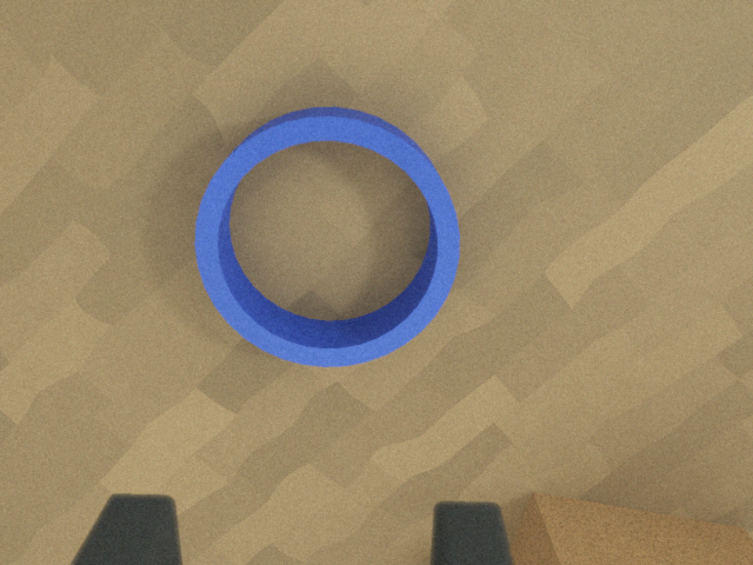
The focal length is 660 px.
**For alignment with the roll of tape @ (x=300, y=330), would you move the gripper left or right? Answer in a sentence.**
The lateral correction needed for the roll of tape is to the left.

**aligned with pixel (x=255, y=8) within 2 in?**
No

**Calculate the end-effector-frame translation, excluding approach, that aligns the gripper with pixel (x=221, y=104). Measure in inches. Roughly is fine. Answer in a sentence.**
The alignment correction needed for pixel (x=221, y=104) in the gripper's frame is 2 in to the left and 2 in up.

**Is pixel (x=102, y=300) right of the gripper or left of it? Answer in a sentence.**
Horizontally, pixel (x=102, y=300) is offset from the gripper to the left.

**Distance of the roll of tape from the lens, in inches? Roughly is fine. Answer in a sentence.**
From the viewpoint of this photo, the roll of tape is 10 in away.

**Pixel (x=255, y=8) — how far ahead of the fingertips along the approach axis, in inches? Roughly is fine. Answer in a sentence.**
Projected onto the approach axis, the distance from the fingertips to pixel (x=255, y=8) comes to 6 in.

